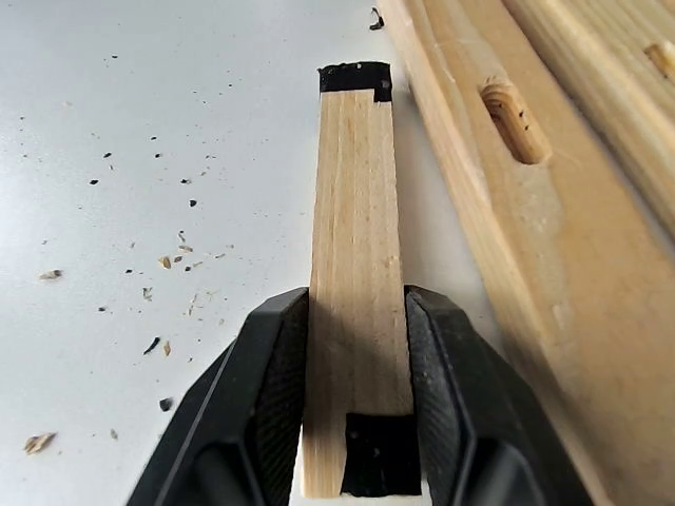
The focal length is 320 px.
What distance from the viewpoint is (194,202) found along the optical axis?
4.45 inches

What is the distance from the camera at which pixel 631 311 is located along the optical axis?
0.230ft

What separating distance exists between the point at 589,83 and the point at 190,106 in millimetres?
149

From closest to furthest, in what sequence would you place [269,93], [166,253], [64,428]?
[64,428]
[166,253]
[269,93]

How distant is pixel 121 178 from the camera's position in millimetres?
117

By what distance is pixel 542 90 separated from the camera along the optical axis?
0.096m

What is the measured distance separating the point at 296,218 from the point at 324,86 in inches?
2.06

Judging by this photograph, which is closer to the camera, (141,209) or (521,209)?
(521,209)

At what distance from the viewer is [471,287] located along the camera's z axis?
94 millimetres

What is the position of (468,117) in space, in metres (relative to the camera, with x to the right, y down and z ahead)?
(0.035, -0.046, 0.095)

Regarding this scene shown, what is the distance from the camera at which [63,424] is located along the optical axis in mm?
84

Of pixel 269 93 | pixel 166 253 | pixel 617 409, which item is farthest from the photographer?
pixel 269 93

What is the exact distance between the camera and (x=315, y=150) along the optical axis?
120 mm

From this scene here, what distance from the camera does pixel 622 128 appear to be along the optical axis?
103 millimetres

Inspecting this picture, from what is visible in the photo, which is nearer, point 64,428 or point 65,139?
point 64,428

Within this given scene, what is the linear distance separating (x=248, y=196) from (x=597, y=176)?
10.4 cm

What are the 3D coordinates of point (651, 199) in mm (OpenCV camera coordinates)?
(94, -23, 99)

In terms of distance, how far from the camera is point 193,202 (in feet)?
0.371

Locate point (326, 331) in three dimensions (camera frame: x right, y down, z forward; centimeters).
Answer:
(-0.6, 1.5, 8.7)

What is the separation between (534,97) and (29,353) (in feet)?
0.546

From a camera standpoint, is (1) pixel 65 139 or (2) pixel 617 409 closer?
(2) pixel 617 409

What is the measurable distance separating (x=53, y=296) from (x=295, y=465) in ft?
0.299
